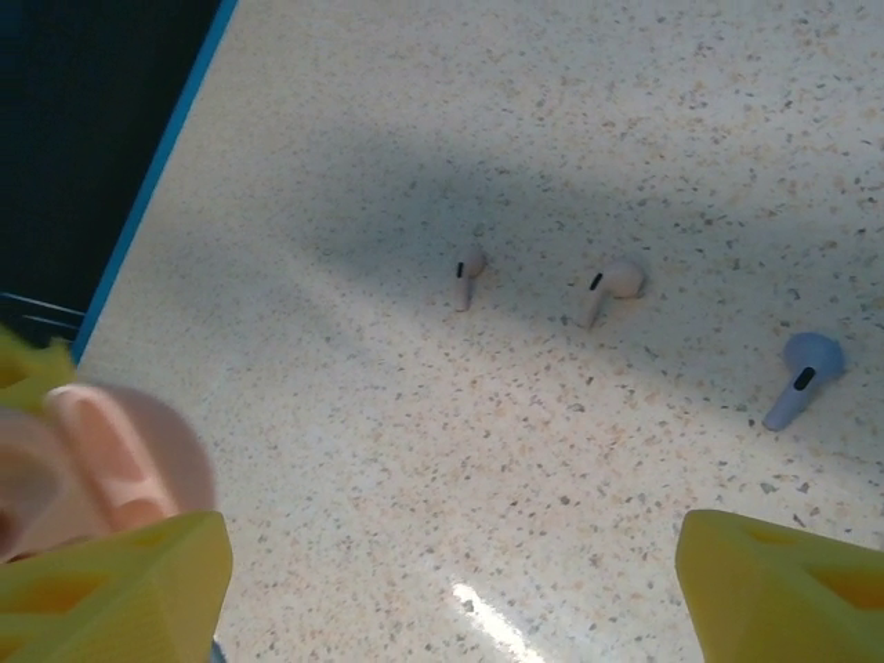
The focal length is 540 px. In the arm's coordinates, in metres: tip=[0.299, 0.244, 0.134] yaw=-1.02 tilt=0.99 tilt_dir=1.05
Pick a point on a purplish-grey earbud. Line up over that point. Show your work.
Purplish-grey earbud: at (804, 370)
Going straight down, the gripper lands at: (665, 538)
Error right in the image ≈ 0.053 m
Error up in the image ≈ 0.046 m
Image right, in the arm's axes = (cos(yaw), sin(yaw)) = (cos(-1.02), sin(-1.02)) = (0.523, -0.852)
Image up, in the arm's axes = (-sin(yaw), cos(yaw)) = (0.852, 0.523)
Move = error right × image right + error up × image up = 0.053 × (0.523, -0.852) + 0.046 × (0.852, 0.523) = (0.067, -0.021) m
New position = tip + move = (0.299, 0.244) + (0.067, -0.021) = (0.366, 0.223) m
Length of the move = √(0.067² + (-0.021)²) = 0.070 m
Lined up before the move (within 0.02 m)? 0.070 ≥ 0.02, so no
